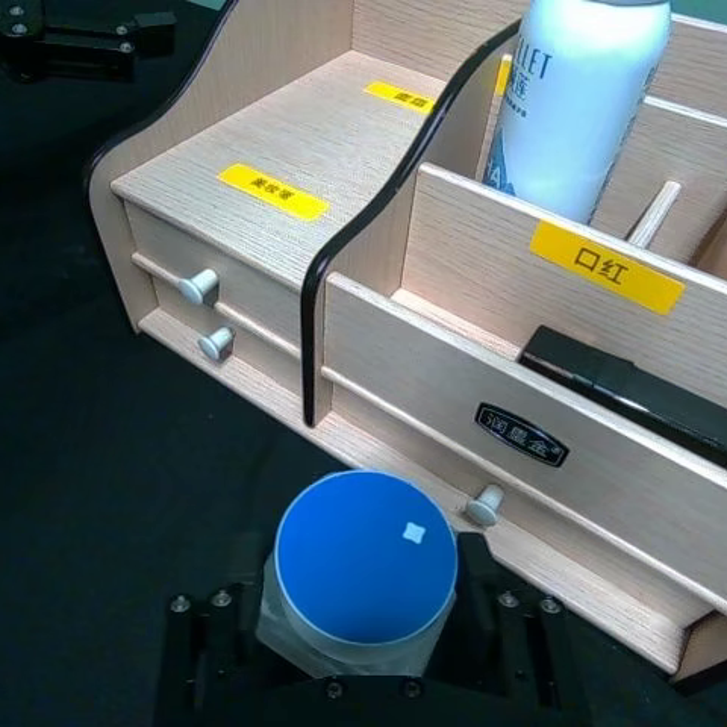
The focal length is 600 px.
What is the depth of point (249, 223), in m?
0.230
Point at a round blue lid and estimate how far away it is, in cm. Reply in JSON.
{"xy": [364, 544], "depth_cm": 16.1}
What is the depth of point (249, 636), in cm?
13.2
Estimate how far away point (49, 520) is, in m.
0.235
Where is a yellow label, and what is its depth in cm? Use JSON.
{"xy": [586, 258], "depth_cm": 19.8}
